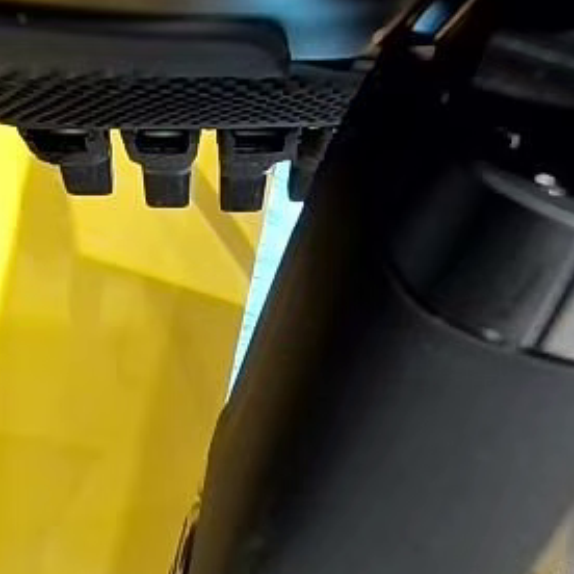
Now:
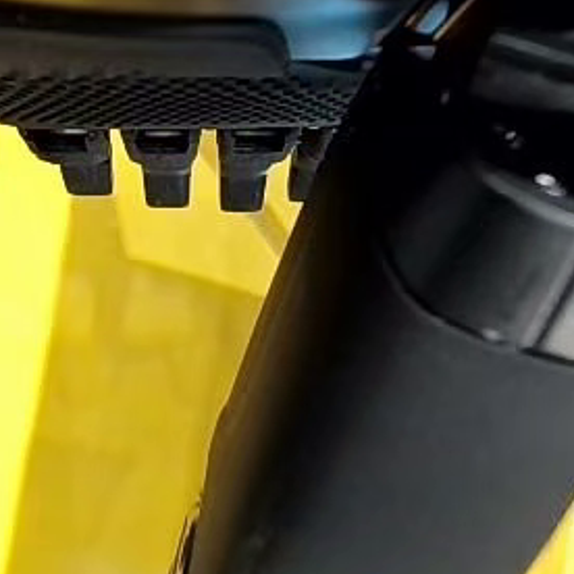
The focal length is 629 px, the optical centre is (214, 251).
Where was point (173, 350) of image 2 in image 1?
[121, 347]
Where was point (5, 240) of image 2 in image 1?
out of view
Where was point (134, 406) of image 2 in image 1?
[79, 402]
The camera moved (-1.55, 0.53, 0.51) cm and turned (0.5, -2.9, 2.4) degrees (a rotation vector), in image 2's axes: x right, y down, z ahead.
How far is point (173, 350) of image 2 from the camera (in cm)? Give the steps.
In image 1: (121, 347)
Lens distortion: small
Corrected for the turn = (121, 347) rotated by (-0.5, 2.9, -2.4) degrees = (157, 355)
Disparity in x = 157 − 173 = -16 px
Pixels from centre = 157 − 214 = -57 px
Depth = (focal length × move right − pixels from centre × move ahead) / disparity = (629 × (-1.55) − (-57) × 0.51) / (-16) = (-974.95 − (-29.07)) / (-16) = -945.88 / (-16) = 59.1 cm
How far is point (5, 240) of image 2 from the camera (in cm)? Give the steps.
In image 1: out of view, so can't triangulate
Estimated depth ≈ 46.6 cm
